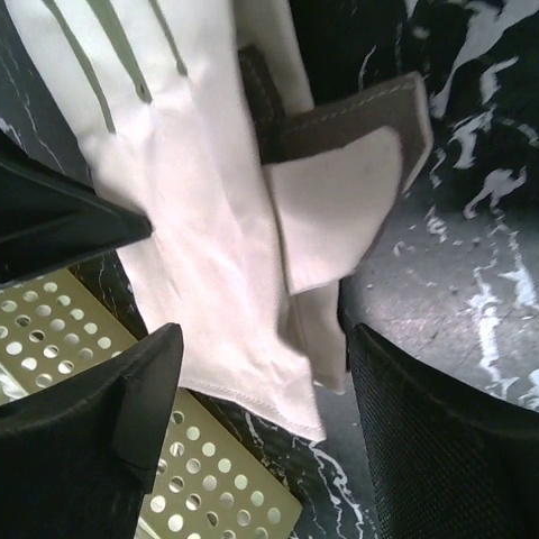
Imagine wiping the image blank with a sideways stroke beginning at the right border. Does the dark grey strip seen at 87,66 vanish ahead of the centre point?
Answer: No
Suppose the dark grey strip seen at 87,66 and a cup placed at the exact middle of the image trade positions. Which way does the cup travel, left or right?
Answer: Left
